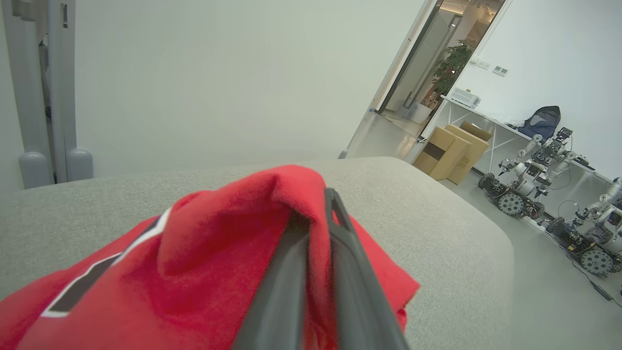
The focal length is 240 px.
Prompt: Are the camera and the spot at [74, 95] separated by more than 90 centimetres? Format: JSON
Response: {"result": false}

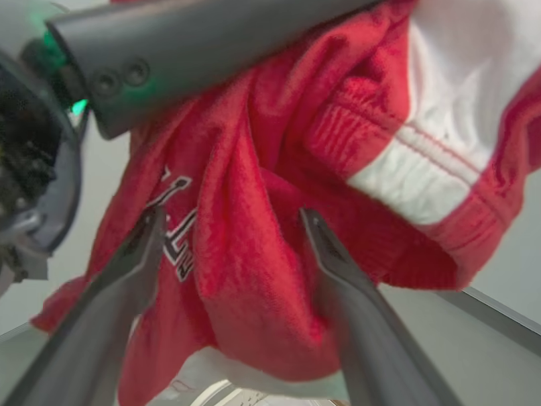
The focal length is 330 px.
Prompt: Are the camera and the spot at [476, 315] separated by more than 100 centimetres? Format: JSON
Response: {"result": false}

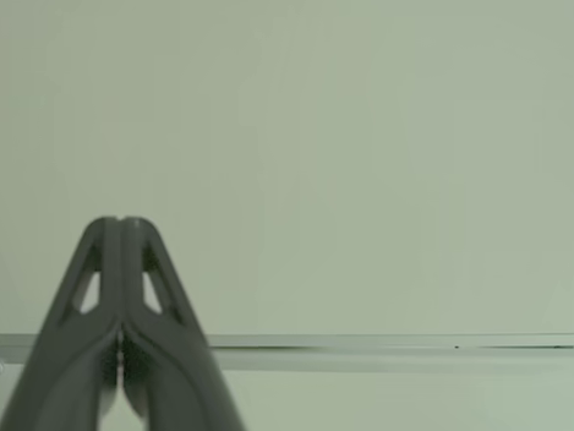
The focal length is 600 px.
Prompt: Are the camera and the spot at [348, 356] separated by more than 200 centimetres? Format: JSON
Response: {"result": false}

